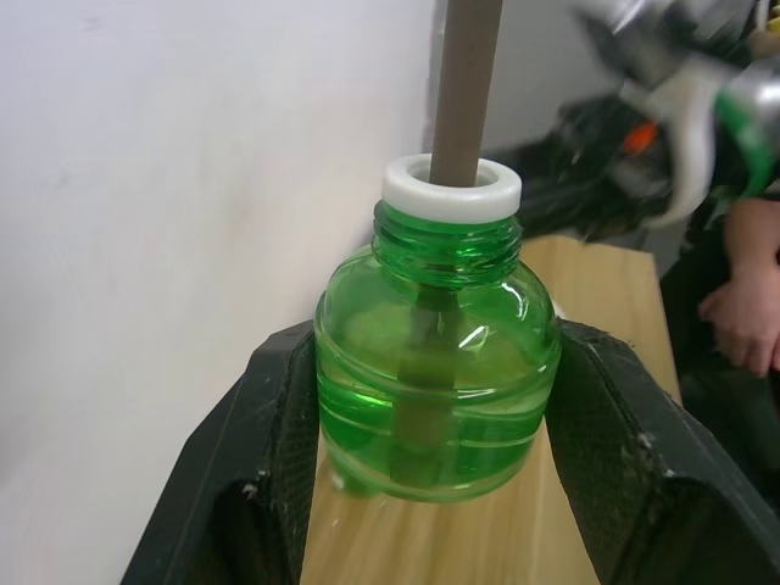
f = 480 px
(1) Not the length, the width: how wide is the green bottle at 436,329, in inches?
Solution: Something like 1.6 in.
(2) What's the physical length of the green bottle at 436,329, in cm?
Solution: It's about 6.0 cm long.
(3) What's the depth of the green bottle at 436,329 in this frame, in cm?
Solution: It's roughly 7.3 cm from the lens.
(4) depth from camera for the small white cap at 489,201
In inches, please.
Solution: That's 2.7 in.
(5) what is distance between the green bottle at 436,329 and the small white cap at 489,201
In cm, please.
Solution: Close to 2.1 cm.
